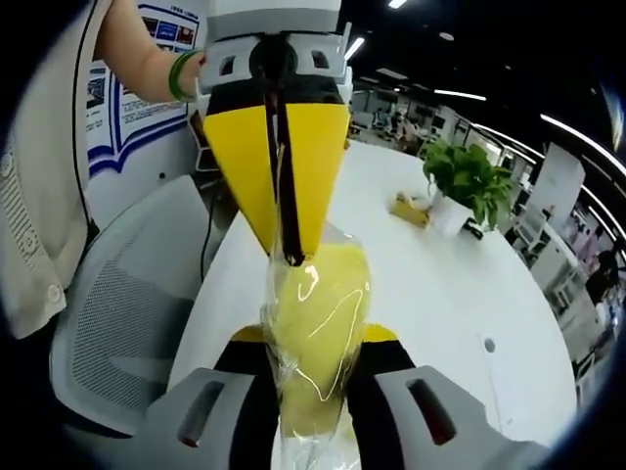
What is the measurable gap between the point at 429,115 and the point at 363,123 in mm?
1870

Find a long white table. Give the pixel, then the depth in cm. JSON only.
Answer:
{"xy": [460, 284], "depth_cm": 42.7}

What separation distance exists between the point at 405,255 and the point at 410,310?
0.568ft

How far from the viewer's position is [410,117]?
4424 mm

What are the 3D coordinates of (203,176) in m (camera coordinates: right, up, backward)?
(-1.157, 0.577, -1.898)

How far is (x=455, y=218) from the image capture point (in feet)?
1.847

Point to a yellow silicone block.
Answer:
(321,293)

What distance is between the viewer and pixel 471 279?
44.9 cm

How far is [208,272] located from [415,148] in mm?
5342

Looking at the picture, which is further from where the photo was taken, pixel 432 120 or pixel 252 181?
pixel 432 120

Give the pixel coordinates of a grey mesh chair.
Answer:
[118, 304]

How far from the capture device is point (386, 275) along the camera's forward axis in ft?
1.390

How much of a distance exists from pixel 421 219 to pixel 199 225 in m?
0.619

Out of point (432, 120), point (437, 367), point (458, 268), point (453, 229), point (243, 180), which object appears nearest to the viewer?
point (243, 180)

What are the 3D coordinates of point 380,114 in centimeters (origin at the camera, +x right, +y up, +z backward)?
(176.5, 311.0, -463.3)

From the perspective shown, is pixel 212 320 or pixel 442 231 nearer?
pixel 212 320

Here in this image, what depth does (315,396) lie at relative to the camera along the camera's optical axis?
0.067 meters

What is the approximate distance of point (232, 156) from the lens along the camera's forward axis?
0.200 ft

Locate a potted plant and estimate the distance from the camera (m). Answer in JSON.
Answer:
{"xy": [468, 176], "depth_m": 0.466}

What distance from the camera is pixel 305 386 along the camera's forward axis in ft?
0.221

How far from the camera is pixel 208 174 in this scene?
1.865 meters
